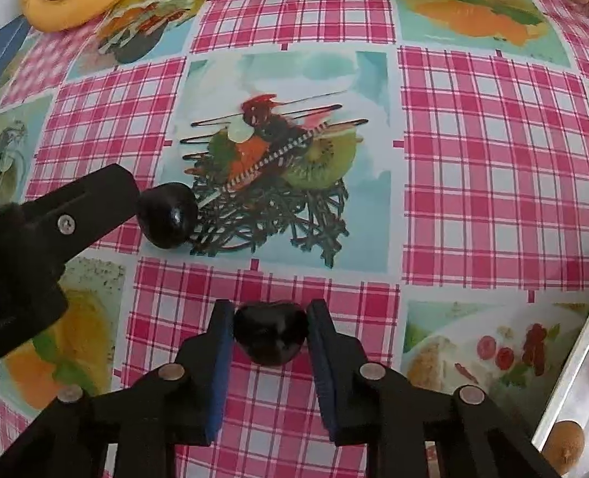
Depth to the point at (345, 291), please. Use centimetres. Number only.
13.4
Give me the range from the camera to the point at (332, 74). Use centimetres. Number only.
15.6
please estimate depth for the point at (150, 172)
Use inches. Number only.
6.5
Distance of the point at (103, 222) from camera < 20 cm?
Yes
